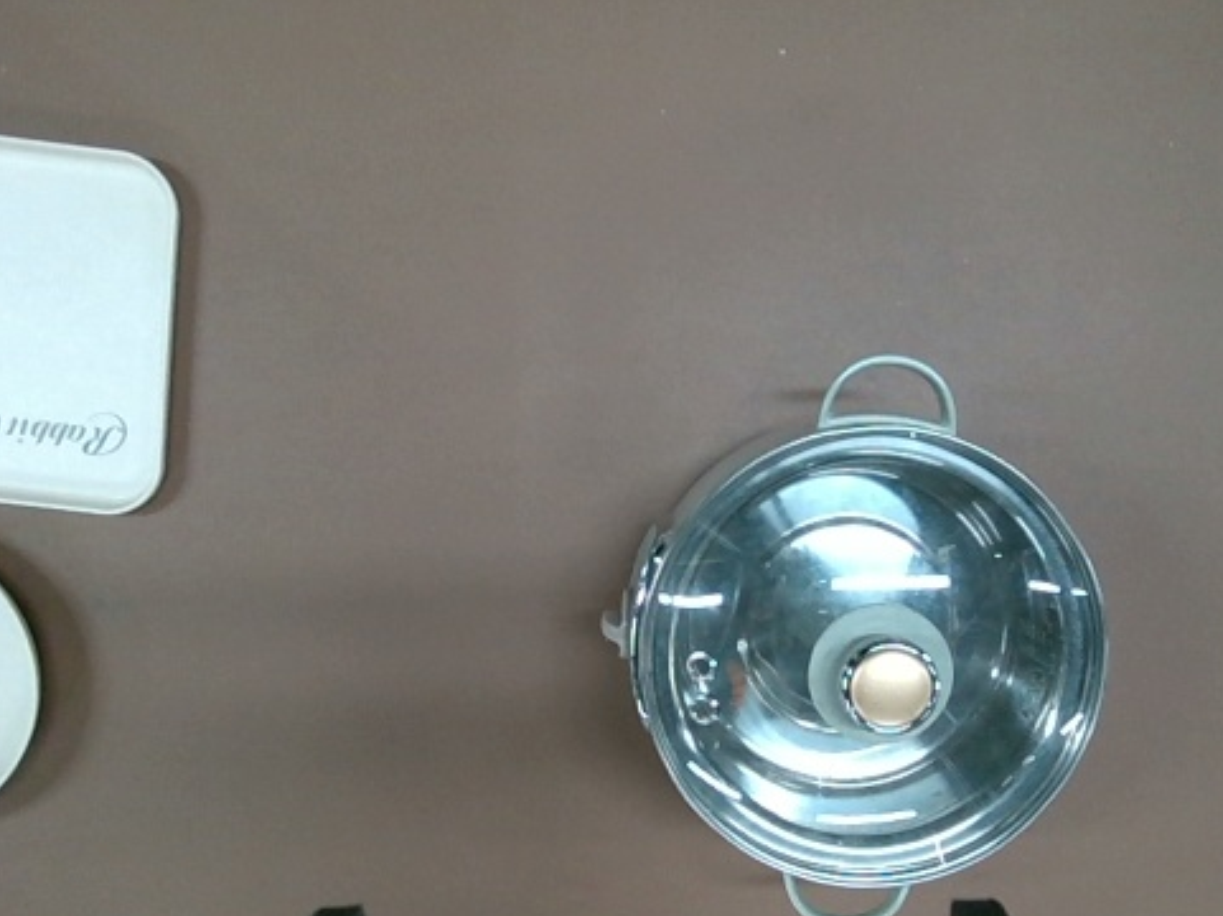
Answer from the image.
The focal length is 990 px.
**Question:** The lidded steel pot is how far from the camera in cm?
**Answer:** 45.6 centimetres.

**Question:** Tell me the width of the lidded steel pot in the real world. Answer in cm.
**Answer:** 24.2 centimetres.

